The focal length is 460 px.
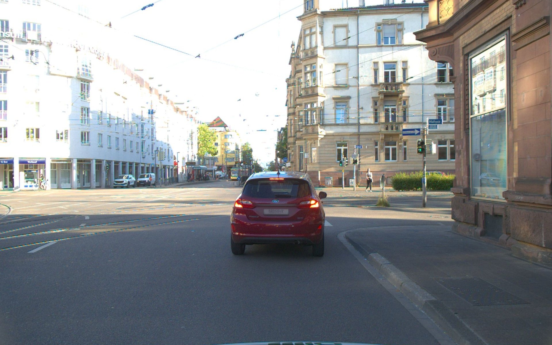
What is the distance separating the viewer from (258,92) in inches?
1752

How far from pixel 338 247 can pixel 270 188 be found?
2.27m

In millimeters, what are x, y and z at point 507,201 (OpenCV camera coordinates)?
(4315, 571, 8826)

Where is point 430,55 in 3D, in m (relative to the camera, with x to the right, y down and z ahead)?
(3.80, -2.75, 11.77)

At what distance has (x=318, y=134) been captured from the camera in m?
49.0

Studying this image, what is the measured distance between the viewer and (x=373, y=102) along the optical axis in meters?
49.0

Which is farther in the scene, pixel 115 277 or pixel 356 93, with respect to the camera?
pixel 356 93

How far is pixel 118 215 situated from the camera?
55.3 feet

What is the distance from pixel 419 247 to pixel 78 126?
53379mm

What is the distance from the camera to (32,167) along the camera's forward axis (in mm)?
53678

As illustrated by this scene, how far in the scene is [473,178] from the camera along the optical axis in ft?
33.7

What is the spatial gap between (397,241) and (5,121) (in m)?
52.2

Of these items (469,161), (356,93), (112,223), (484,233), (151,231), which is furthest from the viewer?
(356,93)

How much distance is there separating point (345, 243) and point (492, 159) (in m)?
3.70

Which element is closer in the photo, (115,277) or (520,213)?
(115,277)

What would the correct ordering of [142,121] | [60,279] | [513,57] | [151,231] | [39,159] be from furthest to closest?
[142,121], [39,159], [151,231], [513,57], [60,279]

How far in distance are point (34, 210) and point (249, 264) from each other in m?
16.2

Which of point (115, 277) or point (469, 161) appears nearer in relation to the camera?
point (115, 277)

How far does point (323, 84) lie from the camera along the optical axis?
4958 centimetres

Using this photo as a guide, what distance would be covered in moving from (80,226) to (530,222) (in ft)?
36.6

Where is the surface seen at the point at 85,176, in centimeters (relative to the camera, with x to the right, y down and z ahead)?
(-2575, 90, 6138)

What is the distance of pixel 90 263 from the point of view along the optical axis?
25.6ft

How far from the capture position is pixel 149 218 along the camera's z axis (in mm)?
15330
